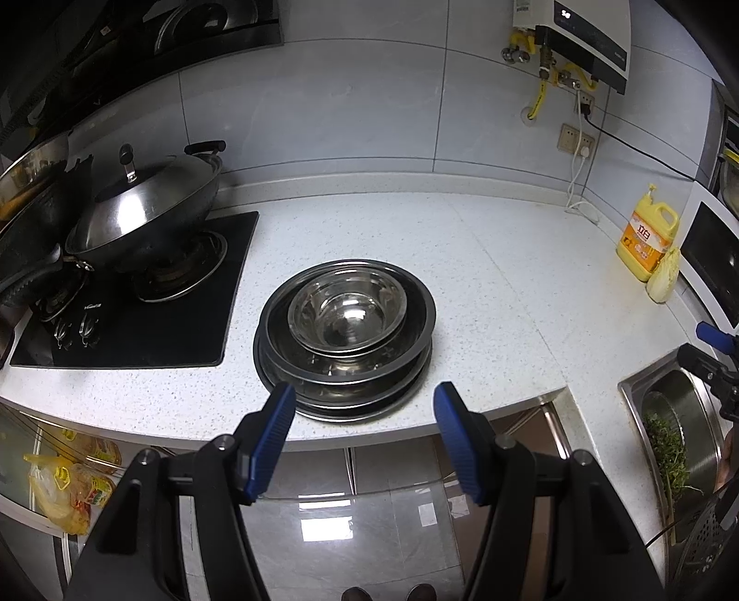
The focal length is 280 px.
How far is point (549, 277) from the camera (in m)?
0.446
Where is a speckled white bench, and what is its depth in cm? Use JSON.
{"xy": [508, 301], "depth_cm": 39.9}
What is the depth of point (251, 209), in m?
0.586
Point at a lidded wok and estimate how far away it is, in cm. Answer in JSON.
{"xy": [143, 217], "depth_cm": 26.7}
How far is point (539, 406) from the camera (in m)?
0.340
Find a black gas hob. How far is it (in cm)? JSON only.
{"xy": [139, 315], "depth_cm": 35.0}
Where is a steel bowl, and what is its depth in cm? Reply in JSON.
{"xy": [348, 315], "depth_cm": 33.1}
